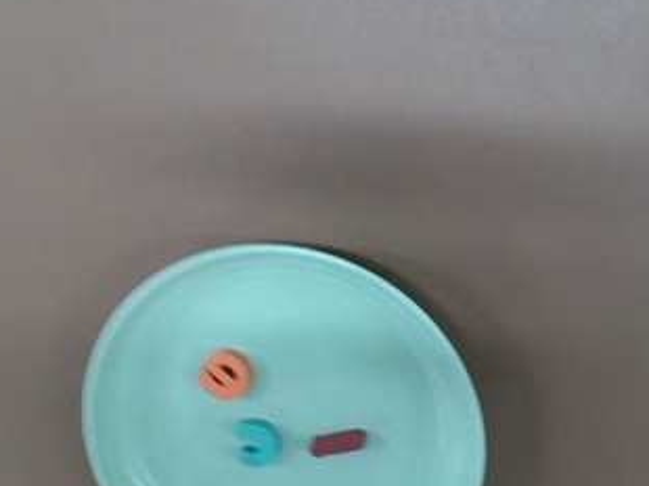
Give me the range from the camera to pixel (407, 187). 37.4 centimeters
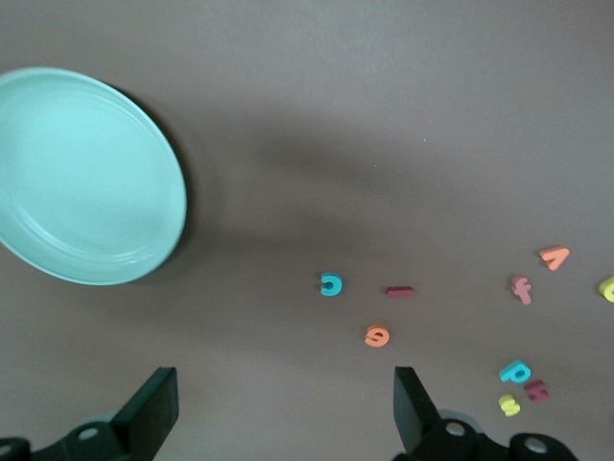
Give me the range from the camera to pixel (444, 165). 34.2 centimeters
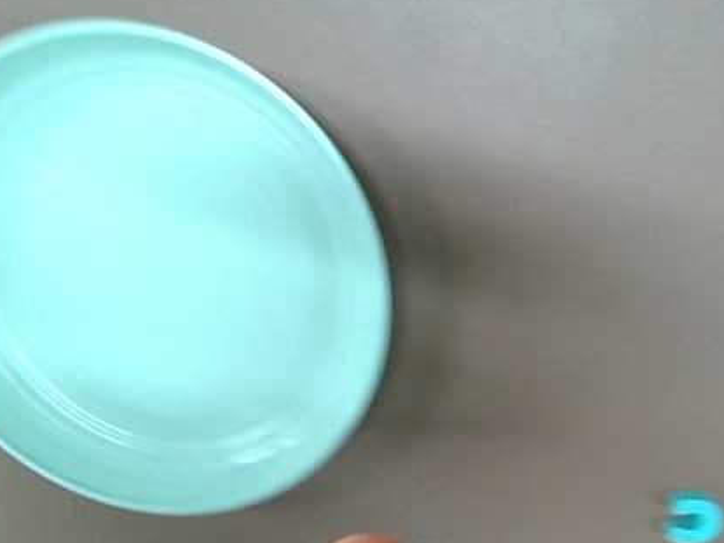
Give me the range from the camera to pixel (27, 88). 26.3 centimeters
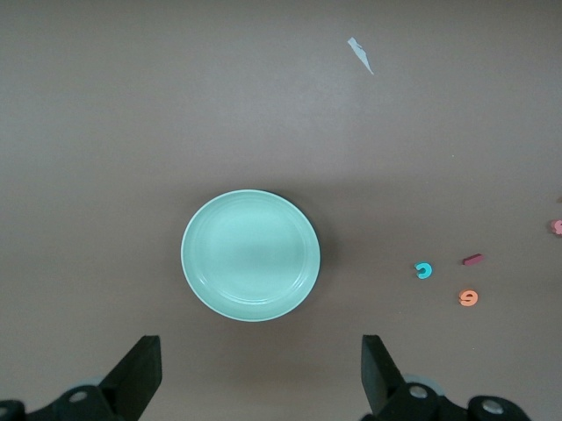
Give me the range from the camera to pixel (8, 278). 52.9 centimeters
